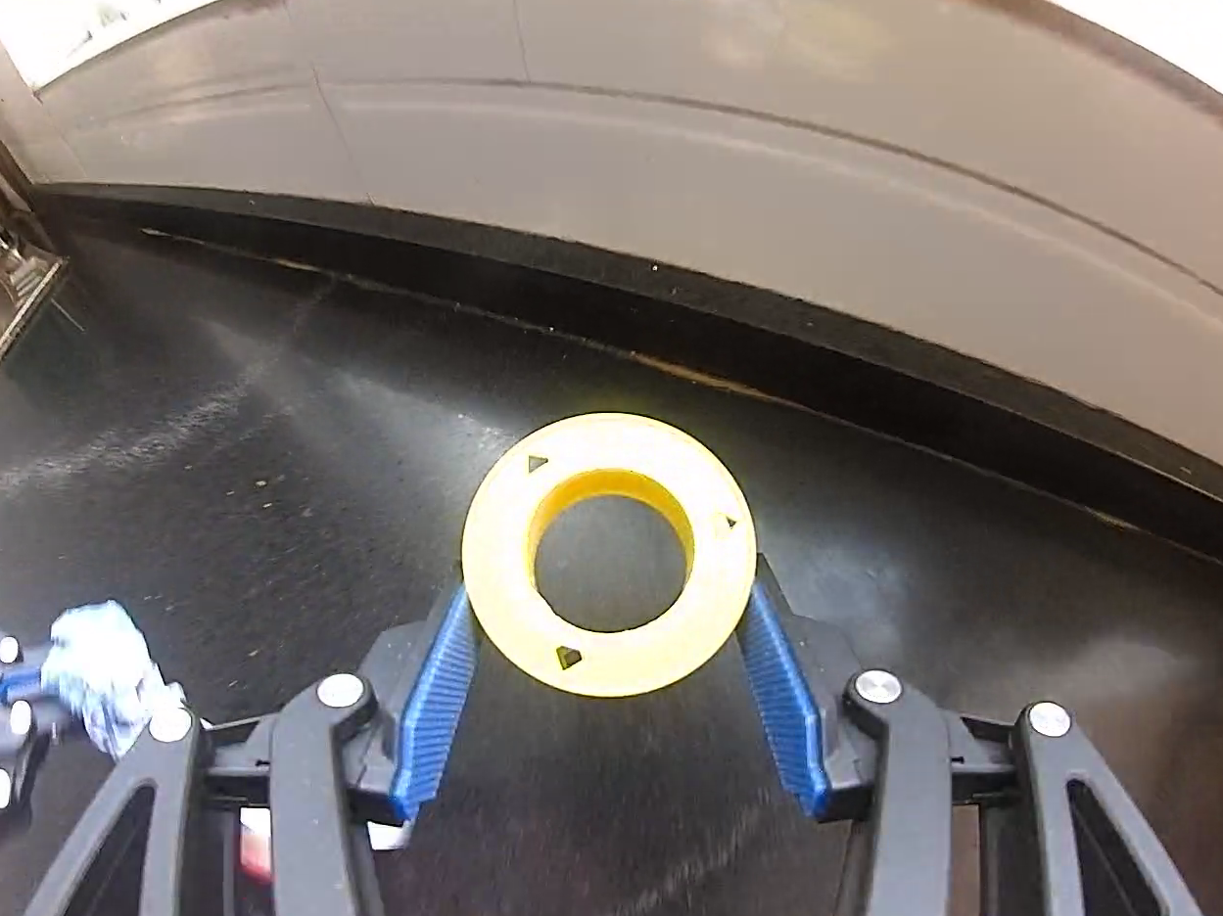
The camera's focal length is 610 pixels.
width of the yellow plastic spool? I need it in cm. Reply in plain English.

Around 5.6 cm across.

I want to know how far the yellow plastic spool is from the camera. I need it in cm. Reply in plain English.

Estimated at 12.0 cm.

